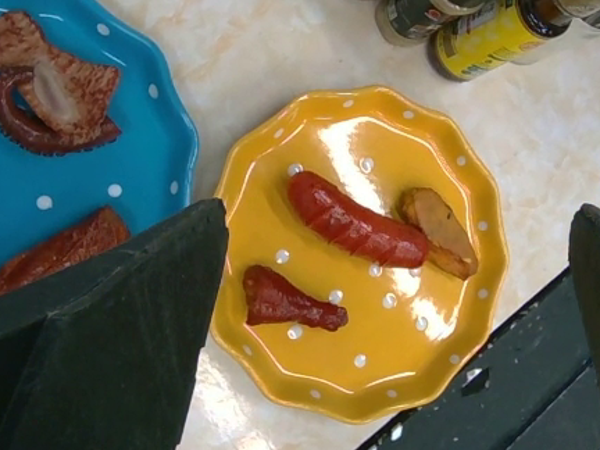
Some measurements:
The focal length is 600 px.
Question: Picture-wise, does getting the sausage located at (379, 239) to the yellow dotted plate located at (363, 371) require moving it down or up?
Answer: down

Question: From what you can see, is the sausage narrow enough to fit between fingers opened to 2 inches? Write 1 for yes and 0 for no.
Answer: 1

